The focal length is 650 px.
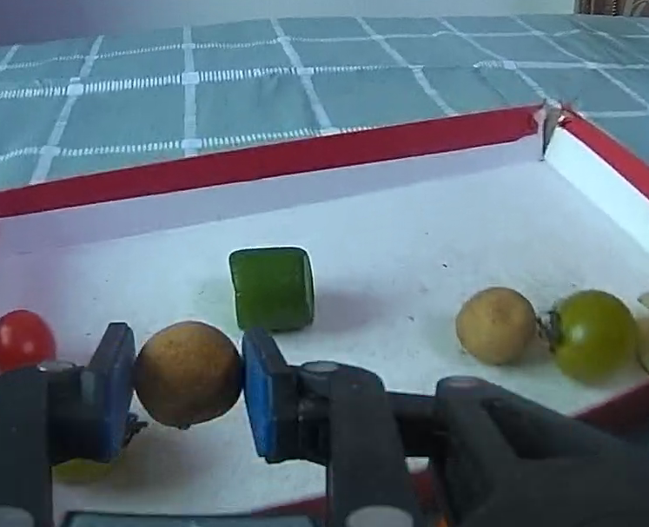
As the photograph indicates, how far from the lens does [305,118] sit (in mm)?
434

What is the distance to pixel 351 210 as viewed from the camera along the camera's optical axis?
0.331 m

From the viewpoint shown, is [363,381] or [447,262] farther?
[447,262]

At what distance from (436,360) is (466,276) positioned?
0.057 metres

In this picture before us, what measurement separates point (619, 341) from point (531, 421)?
0.503 ft

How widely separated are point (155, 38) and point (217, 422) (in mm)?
481

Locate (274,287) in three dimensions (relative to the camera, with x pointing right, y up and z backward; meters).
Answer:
(-0.018, -0.009, -0.239)

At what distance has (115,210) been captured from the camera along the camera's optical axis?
0.981ft

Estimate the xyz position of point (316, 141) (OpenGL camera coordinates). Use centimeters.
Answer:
(-0.3, 6.1, -32.4)

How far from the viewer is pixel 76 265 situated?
0.284 m

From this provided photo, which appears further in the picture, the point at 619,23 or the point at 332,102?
the point at 619,23

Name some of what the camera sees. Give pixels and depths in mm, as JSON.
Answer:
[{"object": "tray", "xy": [599, 150], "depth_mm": 338}]

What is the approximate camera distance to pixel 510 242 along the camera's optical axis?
313 mm

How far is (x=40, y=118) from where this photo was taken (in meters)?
0.428

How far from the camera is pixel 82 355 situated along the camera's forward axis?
238mm

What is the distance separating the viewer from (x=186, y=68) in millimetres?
519

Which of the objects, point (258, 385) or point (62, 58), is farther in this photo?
point (62, 58)

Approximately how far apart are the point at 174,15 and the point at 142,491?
112.0cm
